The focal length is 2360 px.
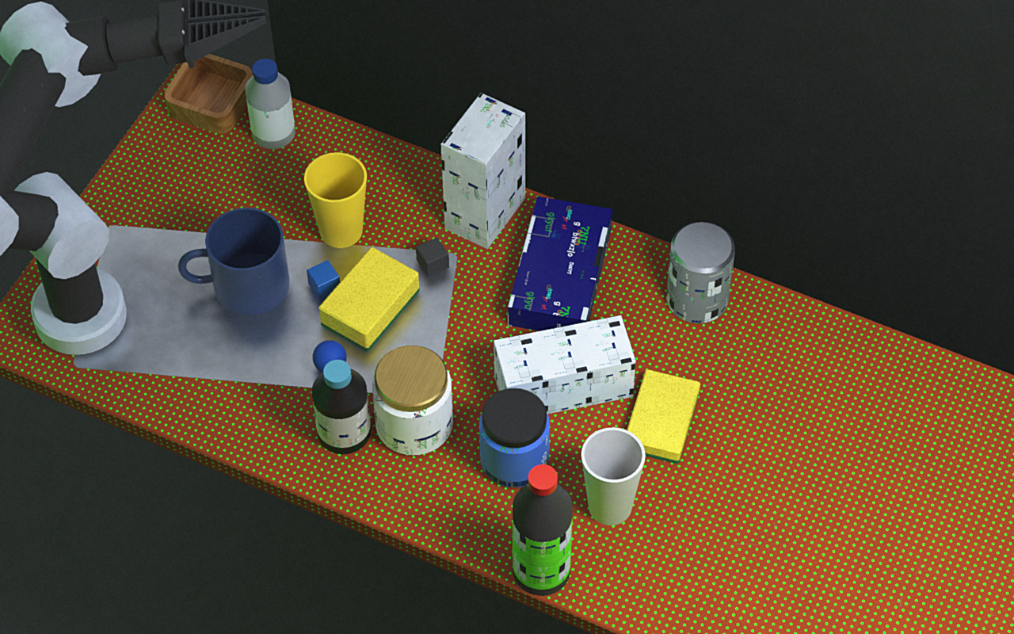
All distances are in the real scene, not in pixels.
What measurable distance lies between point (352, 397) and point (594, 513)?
29.9 centimetres

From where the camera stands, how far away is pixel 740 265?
3220 millimetres

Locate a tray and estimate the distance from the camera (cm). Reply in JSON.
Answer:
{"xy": [208, 93], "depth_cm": 299.9}

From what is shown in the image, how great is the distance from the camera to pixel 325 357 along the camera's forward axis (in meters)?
2.730

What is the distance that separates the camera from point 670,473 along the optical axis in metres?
2.682

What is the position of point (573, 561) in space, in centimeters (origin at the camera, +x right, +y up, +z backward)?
(7.3, -27.1, -261.9)

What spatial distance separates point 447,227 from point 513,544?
1.602 feet

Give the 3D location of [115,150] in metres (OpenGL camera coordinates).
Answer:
(-0.489, 0.207, -2.951)

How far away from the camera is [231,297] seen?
2.785 meters

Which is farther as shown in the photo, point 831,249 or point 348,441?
point 831,249

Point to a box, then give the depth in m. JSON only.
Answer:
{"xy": [483, 170], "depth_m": 2.737}

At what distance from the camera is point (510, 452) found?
2606 millimetres

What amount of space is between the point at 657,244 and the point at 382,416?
43.5 centimetres

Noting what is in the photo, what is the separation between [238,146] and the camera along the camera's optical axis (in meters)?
2.954

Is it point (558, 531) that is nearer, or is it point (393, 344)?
point (558, 531)

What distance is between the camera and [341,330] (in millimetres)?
2777

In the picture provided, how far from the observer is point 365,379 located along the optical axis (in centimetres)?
275.6

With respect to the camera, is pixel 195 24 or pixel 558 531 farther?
pixel 195 24

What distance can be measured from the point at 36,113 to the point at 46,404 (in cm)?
117.8
